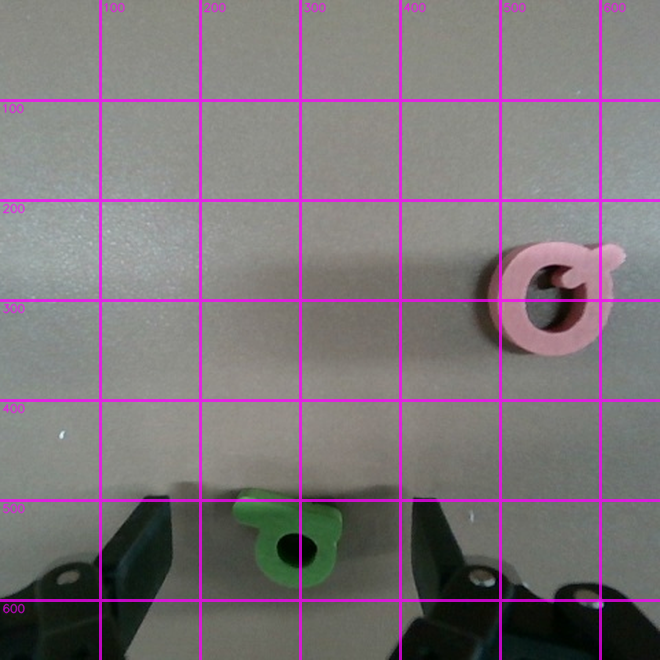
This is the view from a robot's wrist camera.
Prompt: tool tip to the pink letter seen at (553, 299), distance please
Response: approx. 10.7 cm

